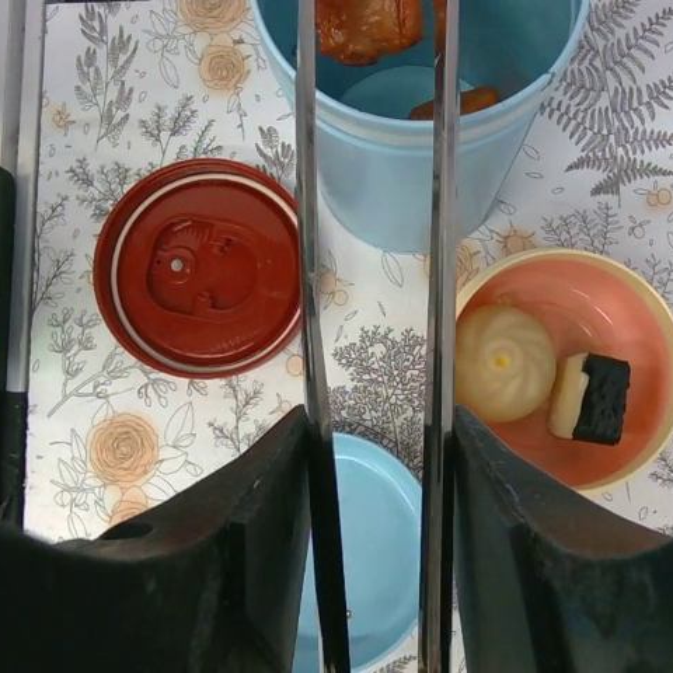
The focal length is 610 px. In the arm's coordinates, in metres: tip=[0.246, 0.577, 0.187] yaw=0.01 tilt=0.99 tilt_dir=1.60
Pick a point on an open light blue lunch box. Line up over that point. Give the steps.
Open light blue lunch box: at (400, 196)
Where the gripper would land: (392, 416)
Gap right in the image ~ 0.006 m
Gap up in the image ~ 0.086 m
Image right, in the arm's axes = (cos(yaw), sin(yaw)) = (cos(0.01), sin(0.01)) = (1.000, 0.010)
Image up, in the arm's axes = (-sin(yaw), cos(yaw)) = (-0.010, 1.000)
Move = gap right * image right + gap up * image up = 0.006 * (1.000, 0.010) + 0.086 * (-0.010, 1.000) = (0.005, 0.086) m
Goal = tip + move = (0.246, 0.577) + (0.005, 0.086) = (0.251, 0.663) m
Distance to move = sqrt(0.005**2 + 0.086**2) = 0.086 m
Lined up before the move (within 0.02 m)? 0.086 >= 0.02, so no
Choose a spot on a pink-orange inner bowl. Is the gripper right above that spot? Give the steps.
Pink-orange inner bowl: at (624, 314)
Where the gripper would land: (392, 416)
Gap right in the image ~ 0.115 m
Gap up in the image ~ 0.049 m
Image right, in the arm's axes = (cos(yaw), sin(yaw)) = (cos(0.01), sin(0.01)) = (1.000, 0.010)
Image up, in the arm's axes = (-sin(yaw), cos(yaw)) = (-0.010, 1.000)
Move = gap right * image right + gap up * image up = 0.115 * (1.000, 0.010) + 0.049 * (-0.010, 1.000) = (0.115, 0.050) m
Goal = tip + move = (0.246, 0.577) + (0.115, 0.050) = (0.361, 0.627) m
Distance to move = sqrt(0.115**2 + 0.050**2) = 0.125 m
Lined up (within 0.02 m)? 0.125 >= 0.02, so no
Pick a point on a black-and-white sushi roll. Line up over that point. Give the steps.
Black-and-white sushi roll: at (592, 397)
Where the gripper would land: (392, 416)
Gap right in the image ~ 0.092 m
Gap up in the image ~ 0.008 m
Image right, in the arm's axes = (cos(yaw), sin(yaw)) = (cos(0.01), sin(0.01)) = (1.000, 0.010)
Image up, in the arm's axes = (-sin(yaw), cos(yaw)) = (-0.010, 1.000)
Move = gap right * image right + gap up * image up = 0.092 * (1.000, 0.010) + 0.008 * (-0.010, 1.000) = (0.092, 0.009) m
Goal = tip + move = (0.246, 0.577) + (0.092, 0.009) = (0.338, 0.586) m
Distance to move = sqrt(0.092**2 + 0.009**2) = 0.092 m
Lined up before the move (within 0.02 m)? 0.092 >= 0.02, so no
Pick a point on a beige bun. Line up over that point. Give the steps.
Beige bun: at (505, 363)
Where the gripper would land: (392, 416)
Gap right in the image ~ 0.054 m
Gap up in the image ~ 0.023 m
Image right, in the arm's axes = (cos(yaw), sin(yaw)) = (cos(0.01), sin(0.01)) = (1.000, 0.010)
Image up, in the arm's axes = (-sin(yaw), cos(yaw)) = (-0.010, 1.000)
Move = gap right * image right + gap up * image up = 0.054 * (1.000, 0.010) + 0.023 * (-0.010, 1.000) = (0.054, 0.024) m
Goal = tip + move = (0.246, 0.577) + (0.054, 0.024) = (0.300, 0.601) m
Distance to move = sqrt(0.054**2 + 0.024**2) = 0.059 m
Lined up before the move (within 0.02 m)? 0.059 >= 0.02, so no
